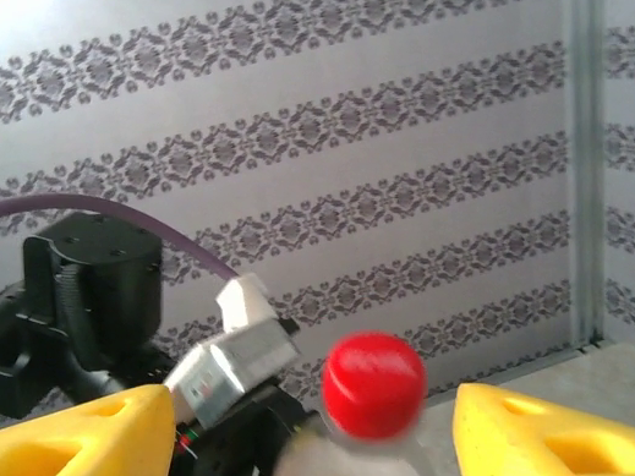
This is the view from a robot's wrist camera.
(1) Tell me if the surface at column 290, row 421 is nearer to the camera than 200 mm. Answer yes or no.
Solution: no
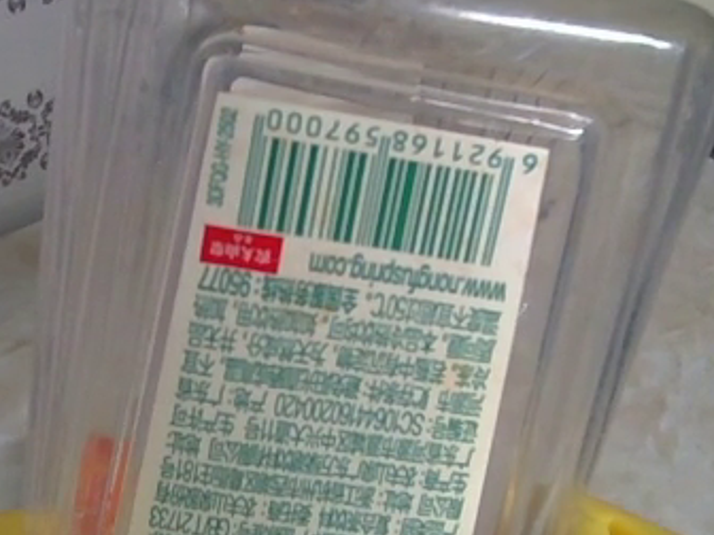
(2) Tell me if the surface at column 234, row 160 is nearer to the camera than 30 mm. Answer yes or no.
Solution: no
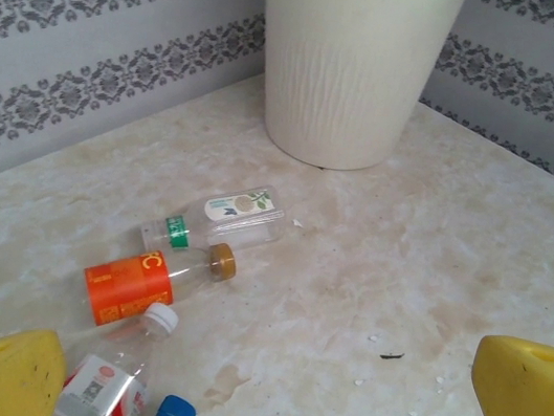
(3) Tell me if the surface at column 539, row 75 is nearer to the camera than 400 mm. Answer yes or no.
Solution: no
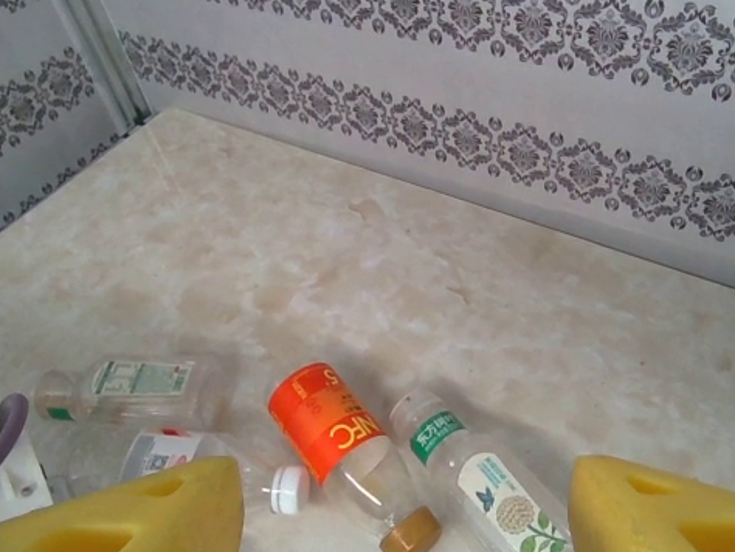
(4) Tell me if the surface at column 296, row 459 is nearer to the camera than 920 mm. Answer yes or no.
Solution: yes
